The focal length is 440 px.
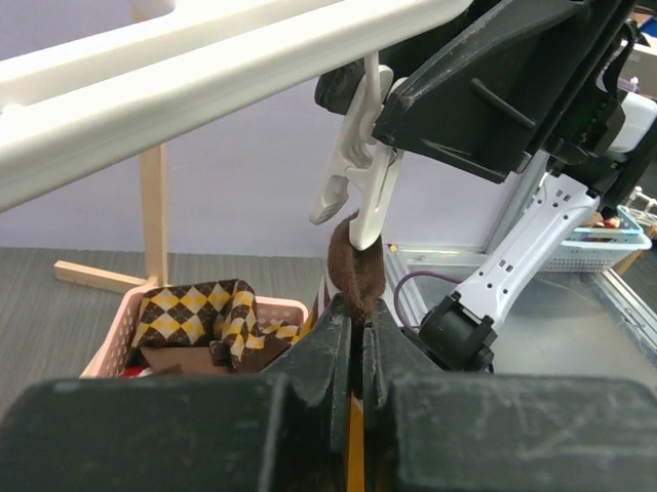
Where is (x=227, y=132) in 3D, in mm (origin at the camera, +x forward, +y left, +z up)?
(650, 144, 163)

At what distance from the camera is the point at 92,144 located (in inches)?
2.85

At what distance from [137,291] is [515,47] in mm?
491

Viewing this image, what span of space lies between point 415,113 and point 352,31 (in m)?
0.03

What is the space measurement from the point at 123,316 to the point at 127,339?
0.03 m

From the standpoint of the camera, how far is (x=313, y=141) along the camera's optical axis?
0.68m

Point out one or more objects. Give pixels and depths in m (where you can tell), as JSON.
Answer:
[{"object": "argyle sock", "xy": [190, 308], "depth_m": 0.519}, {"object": "white clip", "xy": [363, 185]}]

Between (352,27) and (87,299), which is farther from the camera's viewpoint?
(87,299)

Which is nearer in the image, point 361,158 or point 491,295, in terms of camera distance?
point 361,158

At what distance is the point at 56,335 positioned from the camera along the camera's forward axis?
0.56 m

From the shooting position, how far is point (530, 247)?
492mm

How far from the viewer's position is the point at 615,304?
0.82 metres

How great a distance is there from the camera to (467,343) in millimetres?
489

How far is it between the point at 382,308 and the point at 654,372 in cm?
82.0

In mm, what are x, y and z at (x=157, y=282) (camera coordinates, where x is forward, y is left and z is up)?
(602, 224, -48)

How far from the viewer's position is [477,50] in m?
0.12

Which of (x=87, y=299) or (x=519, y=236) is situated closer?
(x=519, y=236)

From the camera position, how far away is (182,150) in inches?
25.71
